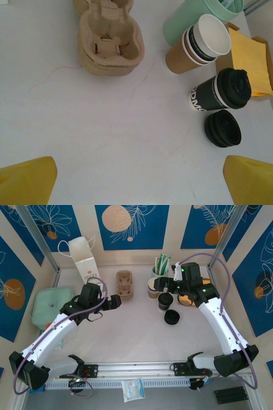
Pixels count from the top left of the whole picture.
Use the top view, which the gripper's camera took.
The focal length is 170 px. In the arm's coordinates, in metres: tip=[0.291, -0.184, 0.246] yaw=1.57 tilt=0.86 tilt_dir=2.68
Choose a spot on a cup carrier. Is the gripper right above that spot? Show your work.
Cup carrier: at (110, 43)
Where the gripper would land: (78, 157)
Gap right in the picture ≈ 0.032 m
Gap up in the picture ≈ 0.206 m
Picture right, in the arm's axes = (cos(yaw), sin(yaw)) = (cos(1.57), sin(1.57)) = (0.001, 1.000)
Picture up, in the arm's axes = (-sin(yaw), cos(yaw)) = (-1.000, 0.001)
Move = gap right × picture right + gap up × picture up = 0.032 × (0.001, 1.000) + 0.206 × (-1.000, 0.001) = (-0.206, 0.032) m
Target = tip + move = (0.291, -0.184) + (-0.206, 0.032) = (0.085, -0.152) m
Length of the move = √((-0.206)² + 0.032²) = 0.208 m
Lined up (within 0.02 m)? 0.208 ≥ 0.02, so no
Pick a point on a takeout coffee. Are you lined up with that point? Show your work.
Takeout coffee: at (221, 91)
Where the gripper would land: (78, 157)
Gap right in the picture ≈ 0.247 m
Gap up in the picture ≈ 0.121 m
Picture right, in the arm's axes = (cos(yaw), sin(yaw)) = (cos(1.57), sin(1.57)) = (0.001, 1.000)
Picture up, in the arm's axes = (-sin(yaw), cos(yaw)) = (-1.000, 0.001)
Move = gap right × picture right + gap up × picture up = 0.247 × (0.001, 1.000) + 0.121 × (-1.000, 0.001) = (-0.121, 0.247) m
Target = tip + move = (0.291, -0.184) + (-0.121, 0.247) = (0.170, 0.063) m
Length of the move = √((-0.121)² + 0.247²) = 0.275 m
Lined up (within 0.02 m)? 0.275 ≥ 0.02, so no
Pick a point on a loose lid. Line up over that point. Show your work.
Loose lid: at (222, 128)
Where the gripper would land: (78, 157)
Gap right in the picture ≈ 0.304 m
Gap up in the picture ≈ 0.057 m
Picture right, in the arm's axes = (cos(yaw), sin(yaw)) = (cos(1.57), sin(1.57)) = (0.001, 1.000)
Picture up, in the arm's axes = (-sin(yaw), cos(yaw)) = (-1.000, 0.001)
Move = gap right × picture right + gap up × picture up = 0.304 × (0.001, 1.000) + 0.057 × (-1.000, 0.001) = (-0.057, 0.304) m
Target = tip + move = (0.291, -0.184) + (-0.057, 0.304) = (0.234, 0.120) m
Length of the move = √((-0.057)² + 0.304²) = 0.309 m
Lined up already (within 0.02 m)? 0.309 ≥ 0.02, so no
